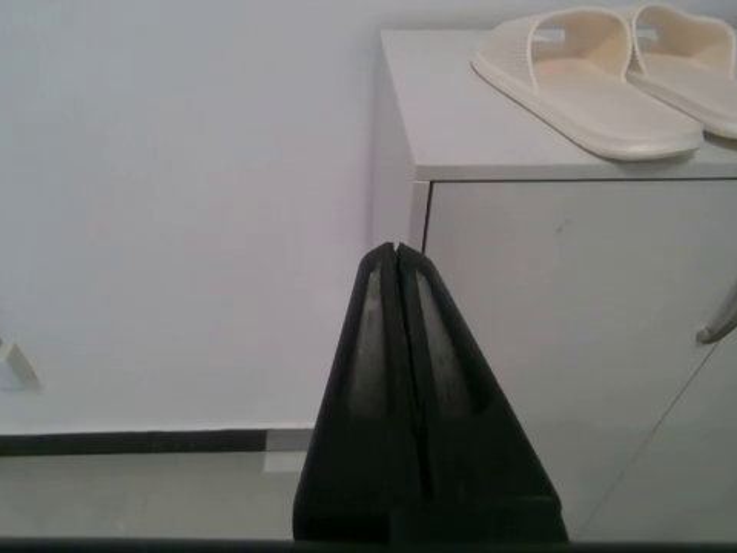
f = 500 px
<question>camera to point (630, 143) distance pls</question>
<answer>24.8 cm from the camera.</answer>
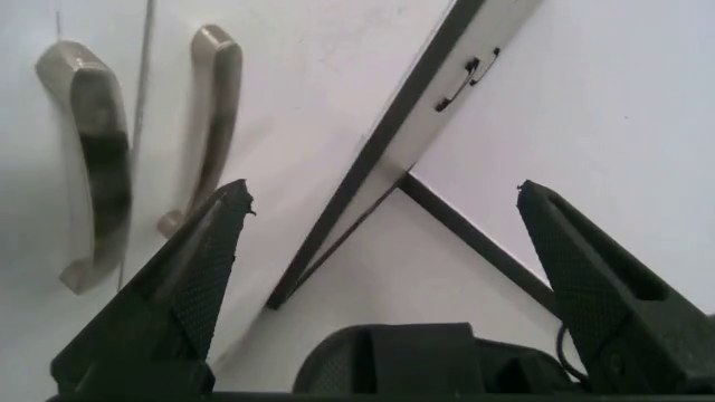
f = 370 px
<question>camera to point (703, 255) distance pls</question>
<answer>80.4 cm from the camera.</answer>
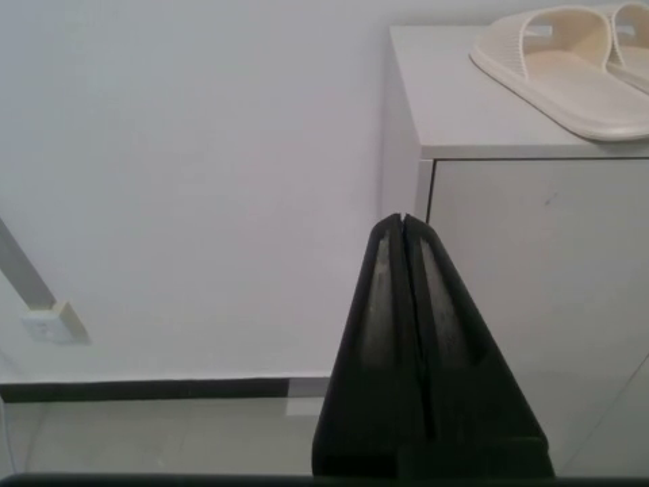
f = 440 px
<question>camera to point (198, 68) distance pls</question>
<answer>48.2 cm from the camera.</answer>
